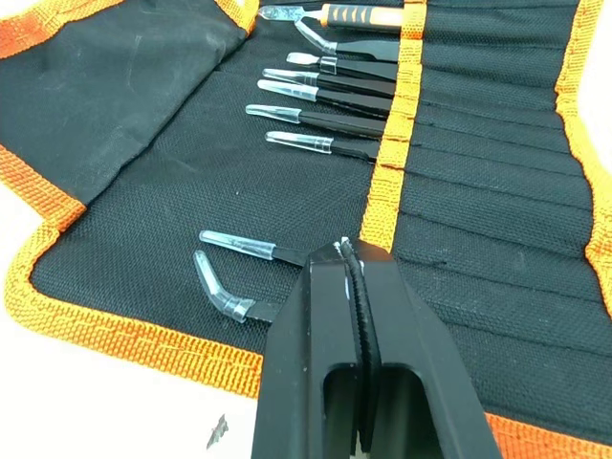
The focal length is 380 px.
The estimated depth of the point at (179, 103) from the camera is 6.0 in.
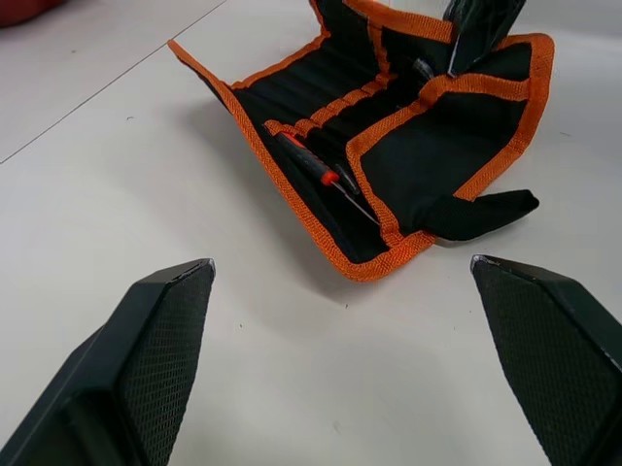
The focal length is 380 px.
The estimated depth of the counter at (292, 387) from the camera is 5.8 in.
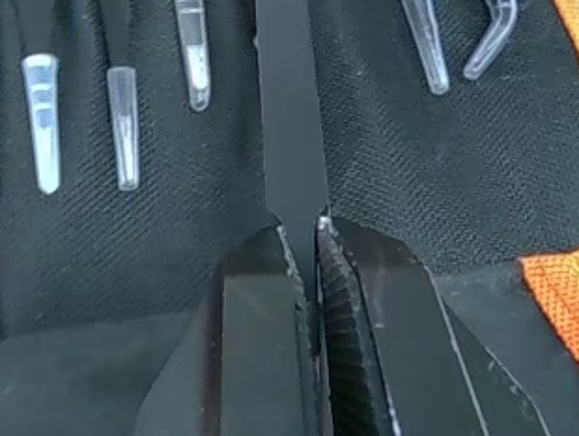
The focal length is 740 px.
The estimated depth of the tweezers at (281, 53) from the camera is 4.5 in.
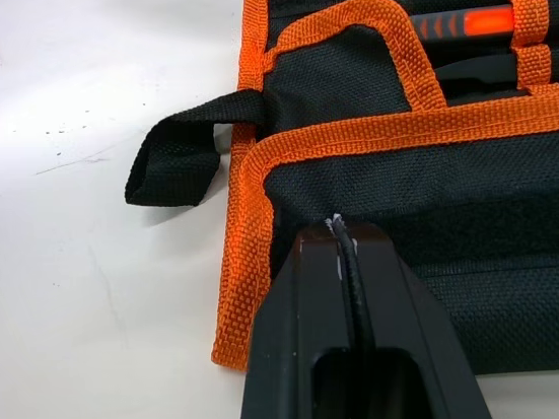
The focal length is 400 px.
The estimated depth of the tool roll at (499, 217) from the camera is 3.6 in.
